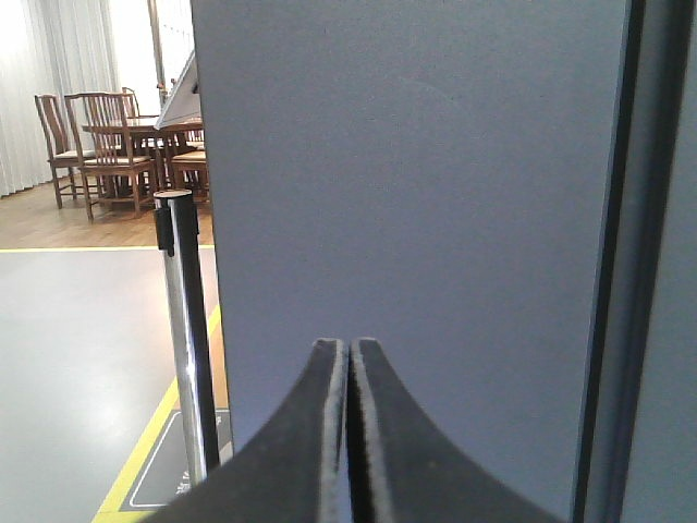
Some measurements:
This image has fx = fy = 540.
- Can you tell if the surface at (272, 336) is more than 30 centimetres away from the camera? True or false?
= true
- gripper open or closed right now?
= looks closed
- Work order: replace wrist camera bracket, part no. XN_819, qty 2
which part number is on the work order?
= XN_819
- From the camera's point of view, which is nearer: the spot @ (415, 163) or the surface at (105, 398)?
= spot @ (415, 163)
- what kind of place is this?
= indoor space, looks like a showroom or exhibit
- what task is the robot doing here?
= No clear task is visible; the gripper is just facing a large plain grey panel.
